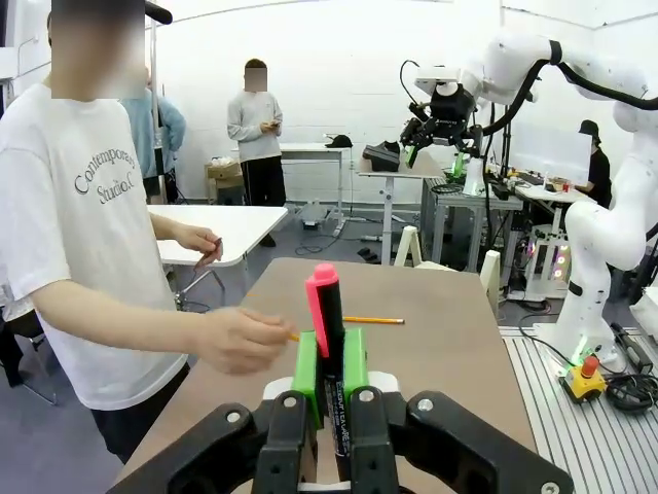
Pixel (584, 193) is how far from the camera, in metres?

Approximately 2.456 m

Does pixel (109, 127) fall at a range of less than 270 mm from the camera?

Nope

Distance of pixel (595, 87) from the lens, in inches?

Approximately 21.9 in

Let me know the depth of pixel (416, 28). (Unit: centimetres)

Approximately 359.0 cm

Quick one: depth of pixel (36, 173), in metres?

Approximately 0.408 m

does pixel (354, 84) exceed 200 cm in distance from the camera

Yep

